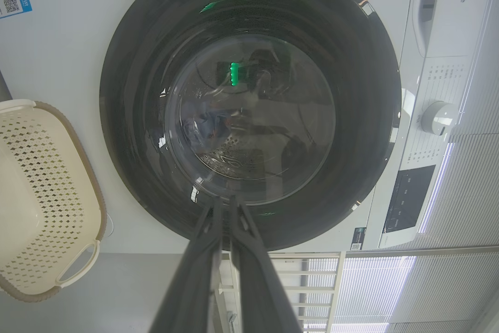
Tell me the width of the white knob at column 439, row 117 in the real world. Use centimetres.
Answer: 5.4 centimetres
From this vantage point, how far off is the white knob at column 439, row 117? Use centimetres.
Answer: 40.6 centimetres
